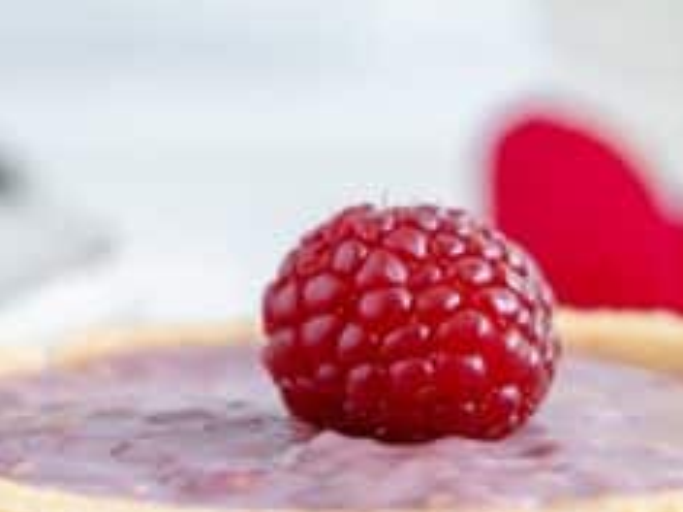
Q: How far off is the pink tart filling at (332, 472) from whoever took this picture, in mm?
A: approximately 443 mm
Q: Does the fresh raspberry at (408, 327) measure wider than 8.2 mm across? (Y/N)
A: Y
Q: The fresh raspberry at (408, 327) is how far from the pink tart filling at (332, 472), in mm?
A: approximately 11 mm
